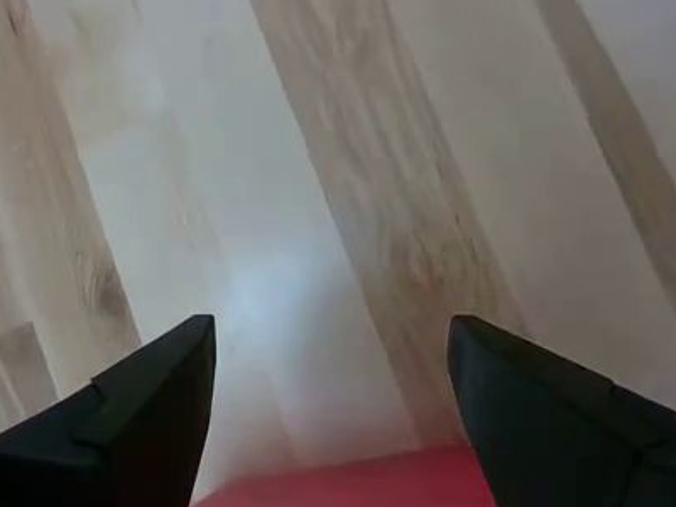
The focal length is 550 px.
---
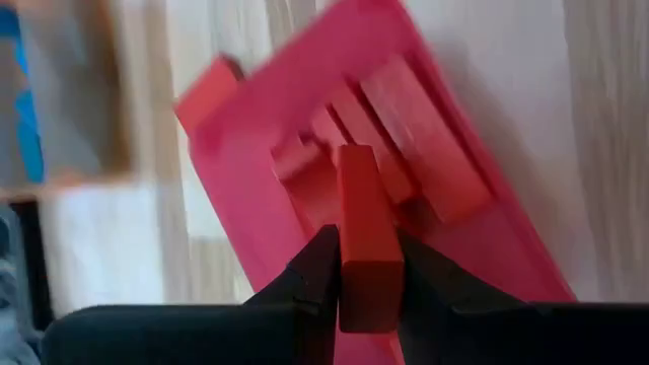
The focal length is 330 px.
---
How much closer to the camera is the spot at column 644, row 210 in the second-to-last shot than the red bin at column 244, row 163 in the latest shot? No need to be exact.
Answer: 46 millimeters.
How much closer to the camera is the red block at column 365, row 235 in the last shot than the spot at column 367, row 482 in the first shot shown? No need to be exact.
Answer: 86 millimeters.
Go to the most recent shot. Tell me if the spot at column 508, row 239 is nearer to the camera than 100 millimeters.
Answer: No.
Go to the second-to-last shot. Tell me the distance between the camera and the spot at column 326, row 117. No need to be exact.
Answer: 198 millimeters.
